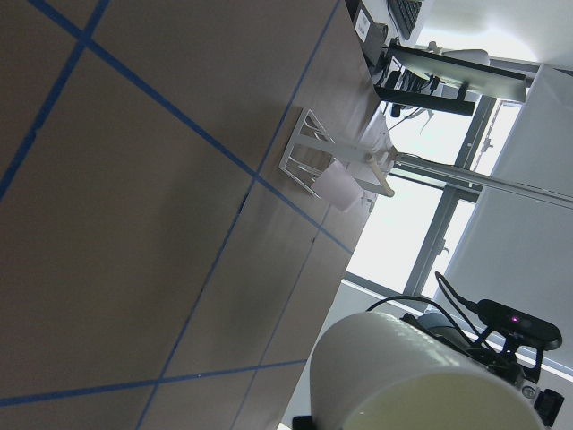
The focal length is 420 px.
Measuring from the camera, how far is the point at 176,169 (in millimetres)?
580

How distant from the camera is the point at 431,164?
1.414 metres

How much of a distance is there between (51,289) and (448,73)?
3.355 feet

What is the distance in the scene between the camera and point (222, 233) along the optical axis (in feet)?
2.393

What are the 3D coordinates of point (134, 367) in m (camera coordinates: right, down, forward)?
(-0.235, 0.232, 0.643)

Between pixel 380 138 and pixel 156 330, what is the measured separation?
926mm

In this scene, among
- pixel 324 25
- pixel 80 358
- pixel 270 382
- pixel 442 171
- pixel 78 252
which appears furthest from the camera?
pixel 442 171

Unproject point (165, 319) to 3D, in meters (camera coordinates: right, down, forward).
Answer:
(-0.196, 0.164, 0.670)

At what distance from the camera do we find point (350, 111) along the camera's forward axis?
1031mm

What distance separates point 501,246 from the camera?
246.2 centimetres

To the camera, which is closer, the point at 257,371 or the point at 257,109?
the point at 257,109

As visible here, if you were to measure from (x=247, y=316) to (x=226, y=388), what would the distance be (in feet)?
0.589

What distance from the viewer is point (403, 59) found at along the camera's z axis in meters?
1.096

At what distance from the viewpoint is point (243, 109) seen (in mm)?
666

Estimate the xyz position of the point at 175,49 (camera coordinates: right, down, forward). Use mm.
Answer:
(-137, -205, 508)

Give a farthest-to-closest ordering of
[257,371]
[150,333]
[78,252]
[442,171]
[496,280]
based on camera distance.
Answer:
[496,280] → [442,171] → [257,371] → [150,333] → [78,252]

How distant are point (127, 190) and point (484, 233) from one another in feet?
8.013

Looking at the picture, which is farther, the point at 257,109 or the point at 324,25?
the point at 324,25

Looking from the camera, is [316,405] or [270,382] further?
[270,382]

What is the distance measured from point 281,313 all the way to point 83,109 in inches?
30.30

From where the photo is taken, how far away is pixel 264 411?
1.220 metres

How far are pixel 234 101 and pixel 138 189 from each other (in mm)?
207

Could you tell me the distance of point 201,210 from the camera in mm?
658
